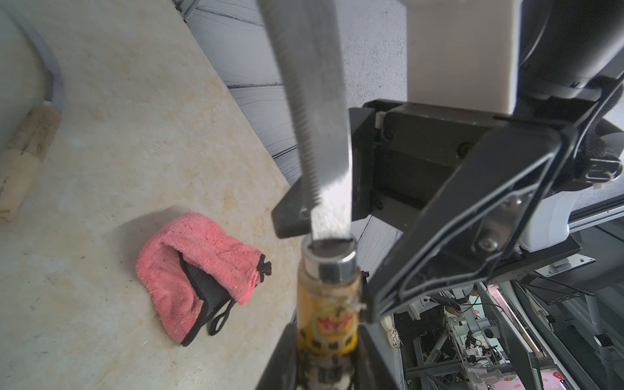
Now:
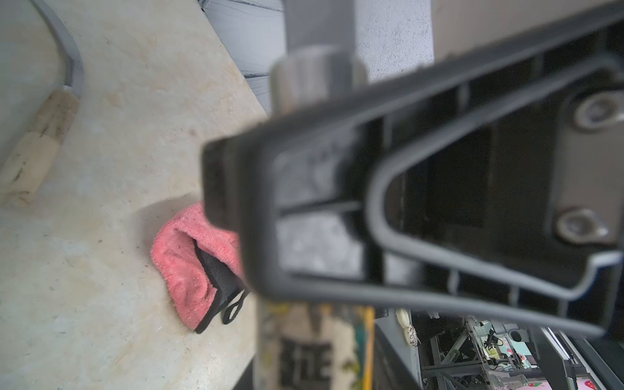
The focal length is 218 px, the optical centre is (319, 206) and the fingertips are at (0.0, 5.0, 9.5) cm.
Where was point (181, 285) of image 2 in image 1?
[167, 299]
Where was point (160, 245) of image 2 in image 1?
[145, 259]
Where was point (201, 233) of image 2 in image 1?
[187, 246]
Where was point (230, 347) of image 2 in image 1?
[216, 358]
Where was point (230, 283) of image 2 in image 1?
[215, 295]
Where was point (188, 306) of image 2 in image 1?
[174, 320]
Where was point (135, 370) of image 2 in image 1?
[120, 386]
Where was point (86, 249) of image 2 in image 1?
[69, 265]
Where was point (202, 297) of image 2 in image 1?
[189, 309]
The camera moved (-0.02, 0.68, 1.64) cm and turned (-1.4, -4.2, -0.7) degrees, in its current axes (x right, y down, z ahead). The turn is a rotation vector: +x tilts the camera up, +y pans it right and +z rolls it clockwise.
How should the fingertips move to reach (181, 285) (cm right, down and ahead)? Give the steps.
Match in image 1: (167, 299)
Lens distortion: small
Corrected for the turn = (167, 299) rotated by (1.4, 4.2, 0.7) degrees = (190, 287)
Shift in x = 190 - 181 = 9 px, too small to triangulate
Depth by eye: about 24.7 cm
Right of the camera: about -15.6 cm
Down from the camera: about 8.4 cm
Offset = (right, down, depth) - fingertips = (-15.6, 8.4, 24.7) - (0.0, 5.0, 9.5) = (-15.6, 3.4, 15.2) cm
Between the fingers? no
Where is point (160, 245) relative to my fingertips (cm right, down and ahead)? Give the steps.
Match in image 1: (145, 259)
Lens distortion: small
Corrected for the turn = (145, 259) rotated by (1.4, 4.2, 0.7) degrees = (170, 249)
Shift in x = 170 - 160 = 10 px
Pixels from centre = 170 - 319 = -149 px
Depth = (focal length * move right - pixels from centre * move ahead) / shift = (218 * (-0.02) - (-149) * 1.64) / 10 = (-4.36 - (-244.36)) / 10 = 240 / 10 = 24.0 cm
Right of the camera: about -17.6 cm
Down from the camera: about 4.0 cm
Offset = (right, down, depth) - fingertips = (-17.6, 4.0, 24.0) - (0.0, 5.0, 9.5) = (-17.6, -1.0, 14.5) cm
Between the fingers? no
